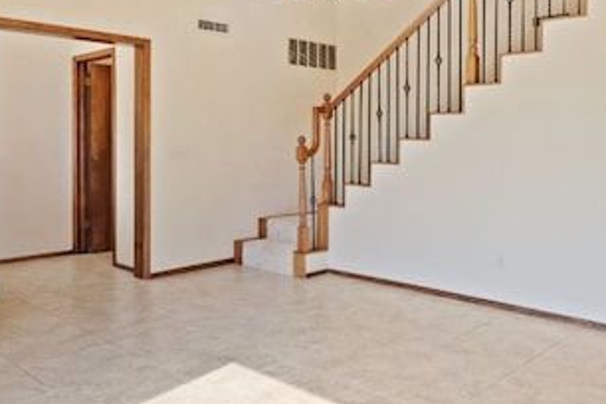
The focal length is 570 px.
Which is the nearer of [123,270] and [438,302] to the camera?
[438,302]

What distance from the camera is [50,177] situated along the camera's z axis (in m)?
6.96

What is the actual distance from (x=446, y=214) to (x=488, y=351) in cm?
146

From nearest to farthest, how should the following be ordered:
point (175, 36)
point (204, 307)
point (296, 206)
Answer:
point (204, 307) → point (175, 36) → point (296, 206)

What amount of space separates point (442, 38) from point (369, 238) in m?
2.23

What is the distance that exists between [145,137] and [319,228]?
74.7 inches

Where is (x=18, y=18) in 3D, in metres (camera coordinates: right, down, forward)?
(-2.25, -1.48, 4.68)

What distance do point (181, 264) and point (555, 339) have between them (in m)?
3.58

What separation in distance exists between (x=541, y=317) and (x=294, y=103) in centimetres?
376

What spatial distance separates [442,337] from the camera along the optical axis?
3.88 meters

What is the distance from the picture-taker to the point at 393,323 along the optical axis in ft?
13.8

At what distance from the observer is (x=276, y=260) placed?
5886 millimetres

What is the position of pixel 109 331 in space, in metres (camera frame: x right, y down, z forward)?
(-1.31, 0.87, 4.21)

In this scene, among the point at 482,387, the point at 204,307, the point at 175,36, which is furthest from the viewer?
the point at 175,36

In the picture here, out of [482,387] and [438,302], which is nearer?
[482,387]

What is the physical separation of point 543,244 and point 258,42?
3.78 metres

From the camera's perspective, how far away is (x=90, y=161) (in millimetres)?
7087

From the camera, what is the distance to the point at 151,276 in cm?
570

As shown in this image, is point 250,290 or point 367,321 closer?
point 367,321

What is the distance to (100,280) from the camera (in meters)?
5.79

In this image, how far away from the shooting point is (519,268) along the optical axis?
4.32 metres

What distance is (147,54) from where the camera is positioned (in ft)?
17.8

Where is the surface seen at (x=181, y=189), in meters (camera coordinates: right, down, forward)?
(-1.18, -0.15, 5.82)
